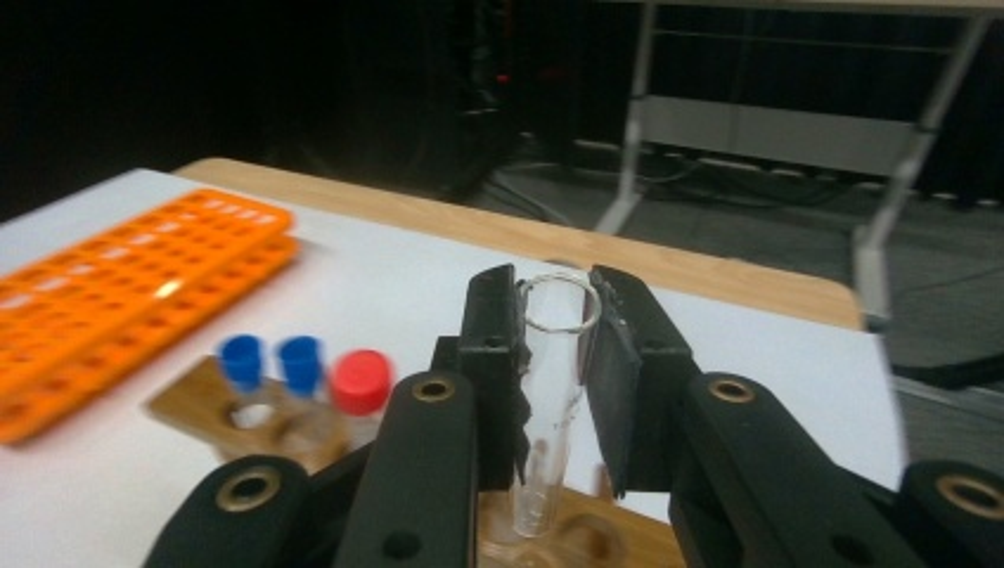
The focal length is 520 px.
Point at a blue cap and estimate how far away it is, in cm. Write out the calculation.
Pixel: (301, 349)
Edges: (297, 337), (303, 395)
Span in pixels = √((303 − 297)² + (395 − 337)²) = 58 px
Actual span ≈ 2.2 cm
Depth = focal length × actual span ÷ span in pixels = 520 × 2.2 ÷ 58 = 19.7 cm
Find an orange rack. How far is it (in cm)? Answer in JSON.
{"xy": [110, 299], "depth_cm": 34.6}
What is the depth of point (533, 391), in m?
0.09
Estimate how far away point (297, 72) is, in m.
1.51
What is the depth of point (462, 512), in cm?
4.9
